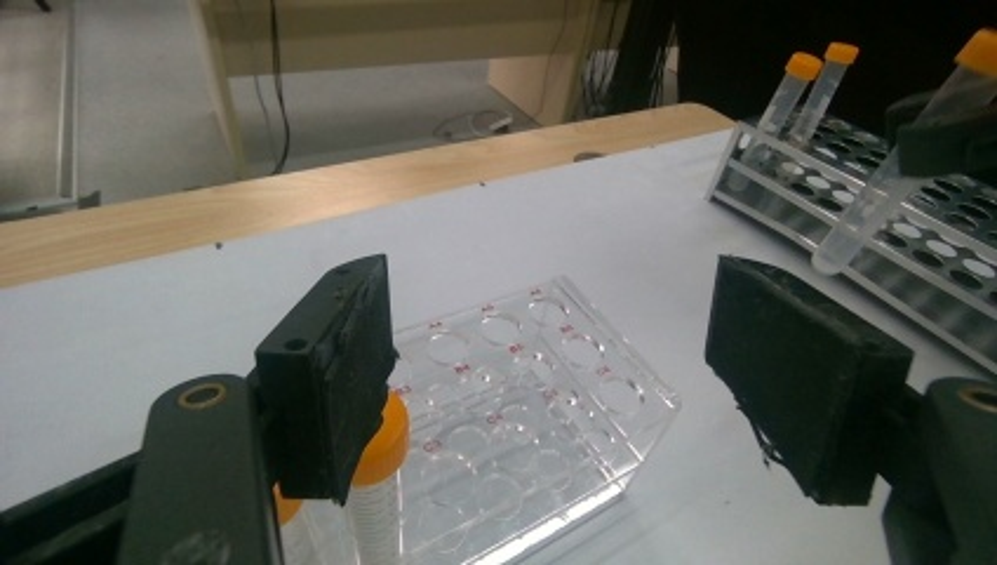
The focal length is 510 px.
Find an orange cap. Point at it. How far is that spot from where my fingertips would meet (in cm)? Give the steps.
Where the fingertips would meet: at (543, 291), depth ≈ 11.2 cm
Orange cap: at (382, 457), depth ≈ 11.0 cm
Forward = object depth - fingertip depth = 11.0 - 11.2 = -0.2 cm
Right of the fingertips ≈ -3.5 cm
Down from the fingertips ≈ 3.6 cm
Total distance = √(forward² + right² + down²) = √((-0.2)² + (-3.5)² + 3.6²) = 5.0 cm
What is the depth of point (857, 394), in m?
0.068
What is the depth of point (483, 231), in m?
0.373
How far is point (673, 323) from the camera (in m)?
0.327
